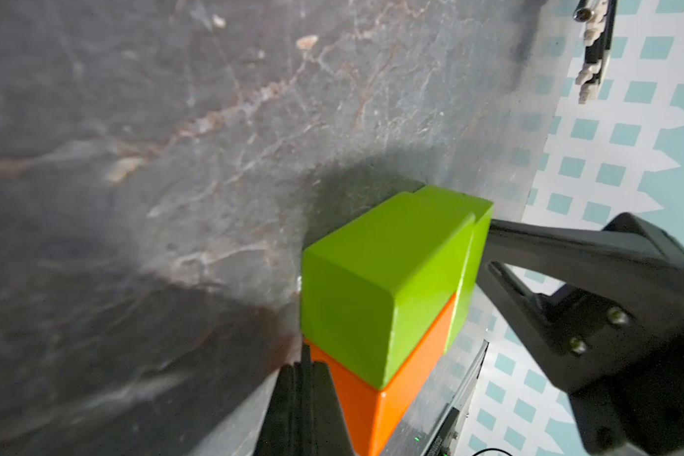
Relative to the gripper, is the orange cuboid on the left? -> nope
